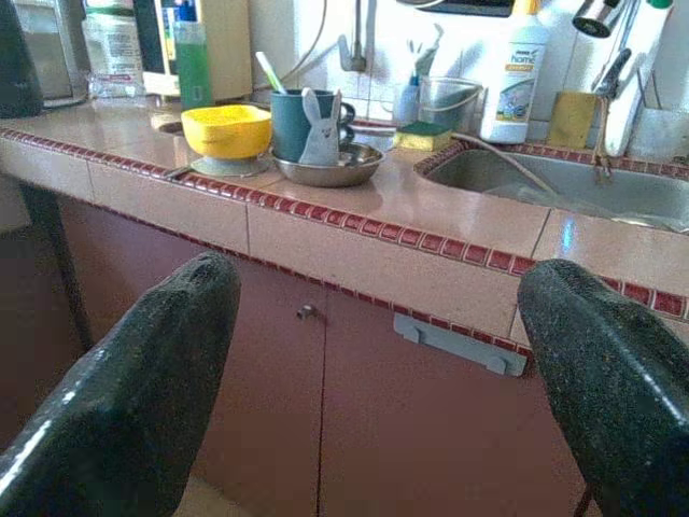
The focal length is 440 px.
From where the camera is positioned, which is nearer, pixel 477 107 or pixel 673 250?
pixel 673 250

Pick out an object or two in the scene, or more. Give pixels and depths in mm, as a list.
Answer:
- steel plate (328,171): 467 mm
- white bottle (514,75): 710 mm

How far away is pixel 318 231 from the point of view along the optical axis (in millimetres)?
425

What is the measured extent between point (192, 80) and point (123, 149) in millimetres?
295

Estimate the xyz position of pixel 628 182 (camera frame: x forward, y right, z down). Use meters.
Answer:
(0.689, 0.457, -0.110)

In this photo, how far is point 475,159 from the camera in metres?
0.766

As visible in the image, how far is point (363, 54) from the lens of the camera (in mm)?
910

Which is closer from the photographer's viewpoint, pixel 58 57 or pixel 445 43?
pixel 445 43

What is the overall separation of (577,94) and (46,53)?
1092 millimetres

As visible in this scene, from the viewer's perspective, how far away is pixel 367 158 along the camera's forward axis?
54.7cm

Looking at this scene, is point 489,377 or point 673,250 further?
point 489,377

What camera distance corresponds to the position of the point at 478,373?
0.457m

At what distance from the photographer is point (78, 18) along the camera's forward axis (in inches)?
44.39

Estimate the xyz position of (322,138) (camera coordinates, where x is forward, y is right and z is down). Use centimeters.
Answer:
(47.6, -2.3, -12.4)

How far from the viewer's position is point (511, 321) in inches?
14.03

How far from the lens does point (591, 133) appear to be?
29.58 inches

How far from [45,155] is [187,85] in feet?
1.004

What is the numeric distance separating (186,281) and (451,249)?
1.018 feet
